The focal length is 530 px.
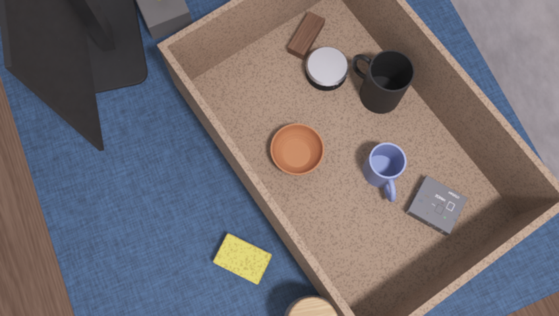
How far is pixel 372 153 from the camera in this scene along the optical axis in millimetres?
974

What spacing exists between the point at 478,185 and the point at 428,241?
5.83 inches

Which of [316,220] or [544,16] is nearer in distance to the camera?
[316,220]

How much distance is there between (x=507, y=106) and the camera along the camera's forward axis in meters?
1.059

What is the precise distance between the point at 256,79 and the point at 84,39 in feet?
1.076

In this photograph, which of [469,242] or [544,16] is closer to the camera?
[469,242]

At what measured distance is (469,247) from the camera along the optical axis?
0.981 meters

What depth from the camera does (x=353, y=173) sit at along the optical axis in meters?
1.017

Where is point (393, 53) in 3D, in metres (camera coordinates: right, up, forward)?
(0.207, 0.190, 0.970)

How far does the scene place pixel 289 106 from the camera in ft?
3.451

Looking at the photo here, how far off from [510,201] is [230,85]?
0.576m

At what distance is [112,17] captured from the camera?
1.093 metres

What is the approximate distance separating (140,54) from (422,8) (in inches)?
23.23

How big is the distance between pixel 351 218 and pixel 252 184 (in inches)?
9.22

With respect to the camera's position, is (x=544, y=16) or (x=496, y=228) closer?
(x=496, y=228)

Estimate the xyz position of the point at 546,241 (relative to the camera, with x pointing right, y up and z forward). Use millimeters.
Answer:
(495, -155, 989)

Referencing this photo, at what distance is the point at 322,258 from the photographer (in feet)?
3.194

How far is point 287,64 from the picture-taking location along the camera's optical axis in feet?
3.529

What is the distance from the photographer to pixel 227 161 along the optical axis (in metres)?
1.024

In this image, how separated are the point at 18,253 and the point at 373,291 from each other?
1425mm

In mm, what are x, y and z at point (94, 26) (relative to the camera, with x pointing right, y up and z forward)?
(-340, 242, 981)
